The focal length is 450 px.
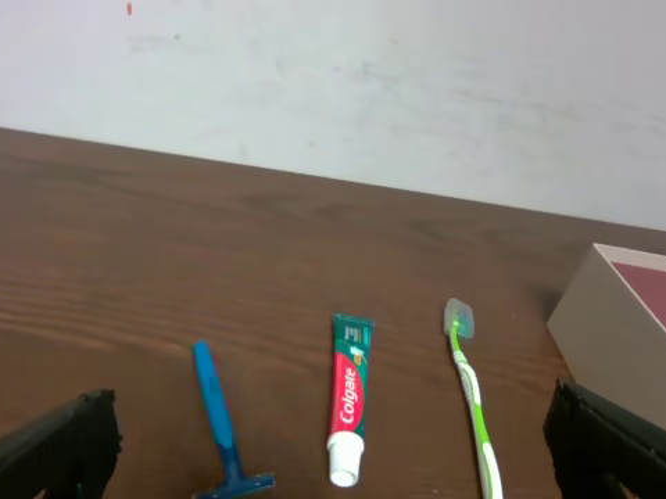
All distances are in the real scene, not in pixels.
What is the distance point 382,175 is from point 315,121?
0.386 feet

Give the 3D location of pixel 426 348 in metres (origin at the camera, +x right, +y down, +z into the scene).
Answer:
(0.076, 0.081, 0.368)

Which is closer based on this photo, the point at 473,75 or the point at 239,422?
the point at 239,422

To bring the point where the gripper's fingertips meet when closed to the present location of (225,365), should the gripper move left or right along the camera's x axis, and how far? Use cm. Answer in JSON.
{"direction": "left", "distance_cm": 7.2}

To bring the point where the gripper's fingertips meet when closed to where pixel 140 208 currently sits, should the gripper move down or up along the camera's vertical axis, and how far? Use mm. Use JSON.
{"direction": "up", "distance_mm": 76}

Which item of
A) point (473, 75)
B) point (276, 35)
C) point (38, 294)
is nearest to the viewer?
point (38, 294)

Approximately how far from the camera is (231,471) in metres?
0.243

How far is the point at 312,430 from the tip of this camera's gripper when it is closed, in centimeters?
20.4

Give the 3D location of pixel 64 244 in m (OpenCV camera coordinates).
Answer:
(-0.236, -0.004, 0.389)

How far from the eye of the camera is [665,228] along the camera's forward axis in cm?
68.4

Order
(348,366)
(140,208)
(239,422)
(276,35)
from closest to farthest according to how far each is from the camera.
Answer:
1. (239,422)
2. (348,366)
3. (140,208)
4. (276,35)

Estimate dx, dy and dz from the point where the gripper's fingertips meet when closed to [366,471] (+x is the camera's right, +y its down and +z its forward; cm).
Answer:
(2.3, 9.8, 17.0)

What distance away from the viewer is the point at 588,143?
604mm

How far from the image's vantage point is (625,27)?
1.730 ft

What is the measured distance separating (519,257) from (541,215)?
15.6cm

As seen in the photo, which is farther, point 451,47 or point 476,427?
point 451,47

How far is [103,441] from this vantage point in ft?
0.289

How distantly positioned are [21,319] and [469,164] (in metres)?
0.533

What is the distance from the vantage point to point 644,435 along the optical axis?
7.2 centimetres

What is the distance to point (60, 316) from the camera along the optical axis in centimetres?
32.0

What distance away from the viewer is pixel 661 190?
648mm

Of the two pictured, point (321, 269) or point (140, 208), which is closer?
point (321, 269)

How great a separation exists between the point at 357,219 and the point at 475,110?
21.2 centimetres

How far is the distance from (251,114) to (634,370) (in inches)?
18.67

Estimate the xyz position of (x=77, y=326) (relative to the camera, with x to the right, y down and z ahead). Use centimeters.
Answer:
(-18.2, 5.5, 31.5)

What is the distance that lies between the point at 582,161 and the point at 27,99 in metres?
0.724

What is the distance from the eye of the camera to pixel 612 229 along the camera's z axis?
0.658 m
